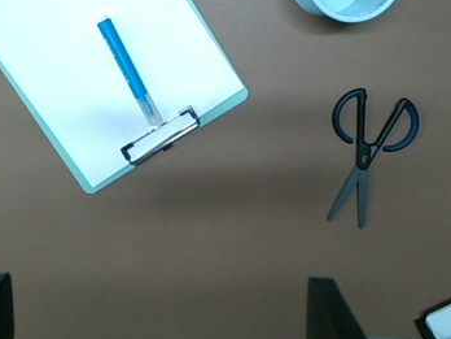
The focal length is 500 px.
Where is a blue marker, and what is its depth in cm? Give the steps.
Position in the image: (106, 26)
Endpoints: (102, 20), (157, 126)
Size in pixels = √((157 − 102)² + (126 − 20)²) = 119 px
Actual size ≈ 13.2 cm
Distance = focal length × actual size ÷ size in pixels = 500 × 13.2 ÷ 119 = 55.5 cm
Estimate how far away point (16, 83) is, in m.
0.57
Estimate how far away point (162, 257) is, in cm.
60.1
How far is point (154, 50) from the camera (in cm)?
55.9
